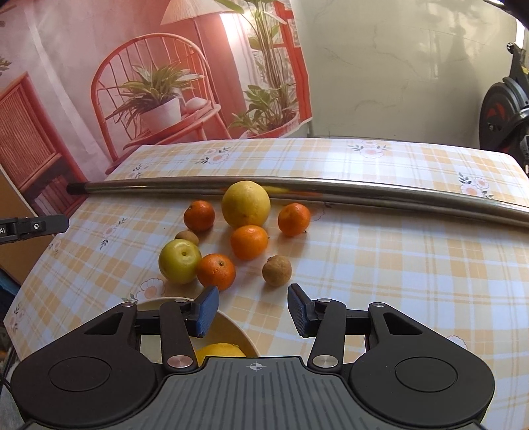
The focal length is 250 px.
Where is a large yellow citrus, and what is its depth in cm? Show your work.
Position in the image: (245, 202)
Endpoints: (221, 205), (269, 202)
Apparent span = √((269 − 221)² + (205 − 202)²) = 48 px
Real span ≈ 5.3 cm
Depth = focal length × real span / apparent span = 250 × 5.3 / 48 = 27.6 cm
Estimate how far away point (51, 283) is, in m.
0.320
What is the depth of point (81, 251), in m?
0.355
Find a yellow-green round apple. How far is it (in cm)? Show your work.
Position in the image: (179, 259)
Endpoints: (172, 282), (185, 239)
Apparent span = √((185 − 172)² + (282 − 239)²) = 45 px
Real span ≈ 4.5 cm
Depth = focal length × real span / apparent span = 250 × 4.5 / 45 = 25.0 cm
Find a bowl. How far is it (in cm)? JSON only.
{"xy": [224, 330], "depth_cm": 19.2}
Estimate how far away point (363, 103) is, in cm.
108.2
